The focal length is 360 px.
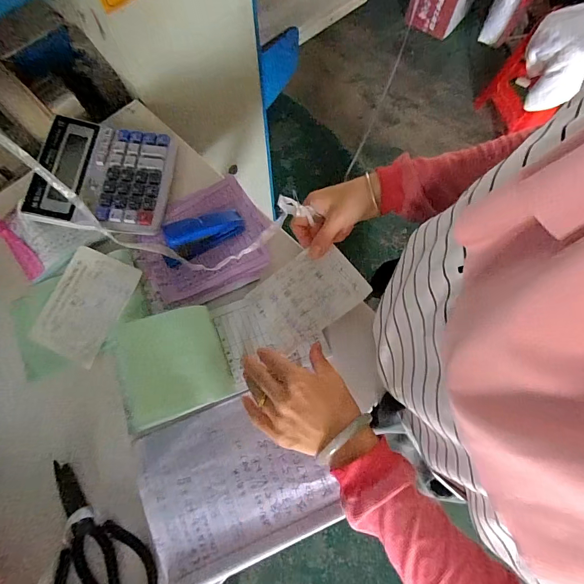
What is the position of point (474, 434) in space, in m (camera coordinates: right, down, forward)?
(0.094, 0.074, 0.184)

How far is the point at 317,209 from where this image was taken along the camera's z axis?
42.5cm

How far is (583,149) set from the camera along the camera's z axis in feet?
0.453

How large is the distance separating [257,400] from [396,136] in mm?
1644

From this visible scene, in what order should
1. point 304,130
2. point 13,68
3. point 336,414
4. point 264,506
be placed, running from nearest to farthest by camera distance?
point 336,414 < point 264,506 < point 13,68 < point 304,130

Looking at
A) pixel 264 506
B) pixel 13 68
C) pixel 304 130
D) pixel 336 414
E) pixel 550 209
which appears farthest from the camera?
pixel 304 130

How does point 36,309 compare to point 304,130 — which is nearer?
point 36,309

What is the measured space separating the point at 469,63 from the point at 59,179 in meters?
1.863

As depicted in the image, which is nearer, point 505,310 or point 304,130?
point 505,310

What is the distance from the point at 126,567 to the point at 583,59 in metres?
1.800

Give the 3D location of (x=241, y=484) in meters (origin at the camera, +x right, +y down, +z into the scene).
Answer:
(-0.054, 0.206, 0.379)

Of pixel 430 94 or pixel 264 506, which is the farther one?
pixel 430 94

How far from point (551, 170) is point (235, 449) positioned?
14.65 inches

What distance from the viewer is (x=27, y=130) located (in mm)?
503

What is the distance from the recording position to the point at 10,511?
14.55 inches

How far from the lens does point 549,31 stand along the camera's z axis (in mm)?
1258

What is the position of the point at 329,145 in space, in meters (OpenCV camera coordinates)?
(0.172, -0.667, 1.620)

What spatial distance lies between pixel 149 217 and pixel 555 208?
42.3 cm

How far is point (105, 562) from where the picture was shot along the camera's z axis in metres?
0.360

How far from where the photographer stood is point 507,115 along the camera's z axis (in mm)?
1641

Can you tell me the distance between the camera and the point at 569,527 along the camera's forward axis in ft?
0.467

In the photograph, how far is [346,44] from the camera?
1.613 metres

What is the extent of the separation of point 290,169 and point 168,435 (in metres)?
1.361
